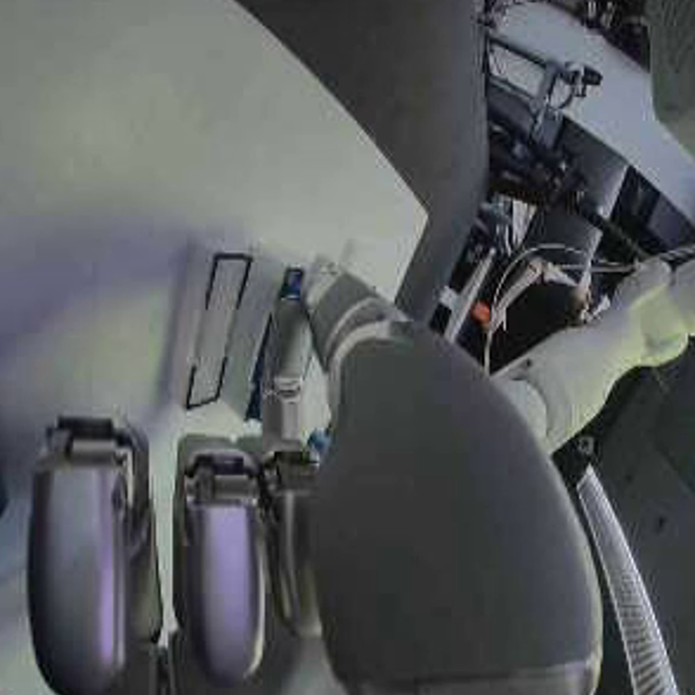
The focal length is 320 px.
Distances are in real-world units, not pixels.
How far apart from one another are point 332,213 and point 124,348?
0.13 meters

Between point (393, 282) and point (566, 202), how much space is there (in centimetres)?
49.0

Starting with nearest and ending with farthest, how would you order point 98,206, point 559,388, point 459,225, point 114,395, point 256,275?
1. point 98,206
2. point 114,395
3. point 256,275
4. point 559,388
5. point 459,225

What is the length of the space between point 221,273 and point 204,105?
47 mm

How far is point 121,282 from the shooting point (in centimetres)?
8.6

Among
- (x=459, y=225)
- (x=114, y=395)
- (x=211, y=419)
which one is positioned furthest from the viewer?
(x=459, y=225)

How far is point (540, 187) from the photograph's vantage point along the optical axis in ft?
1.83

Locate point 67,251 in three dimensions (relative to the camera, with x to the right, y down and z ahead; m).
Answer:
(-0.077, -0.024, 0.067)

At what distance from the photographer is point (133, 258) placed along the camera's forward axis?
0.09 metres

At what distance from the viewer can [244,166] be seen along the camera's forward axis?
113 mm

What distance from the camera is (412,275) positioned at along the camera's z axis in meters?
0.39

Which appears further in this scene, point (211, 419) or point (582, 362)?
point (582, 362)

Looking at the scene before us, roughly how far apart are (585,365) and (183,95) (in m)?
0.47

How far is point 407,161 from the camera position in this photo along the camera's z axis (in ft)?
0.79

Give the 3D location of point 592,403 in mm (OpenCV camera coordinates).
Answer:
(333, 49, 357)

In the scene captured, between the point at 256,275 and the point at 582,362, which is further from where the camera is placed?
the point at 582,362

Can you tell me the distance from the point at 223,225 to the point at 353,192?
0.10m

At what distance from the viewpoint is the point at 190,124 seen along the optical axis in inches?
3.39

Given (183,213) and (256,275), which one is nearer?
(183,213)

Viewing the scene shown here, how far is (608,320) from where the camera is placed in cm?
38.9

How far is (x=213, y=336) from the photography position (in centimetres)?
12.1

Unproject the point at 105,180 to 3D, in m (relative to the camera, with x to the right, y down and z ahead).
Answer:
(-0.066, -0.040, 0.070)

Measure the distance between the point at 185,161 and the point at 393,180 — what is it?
0.572 ft
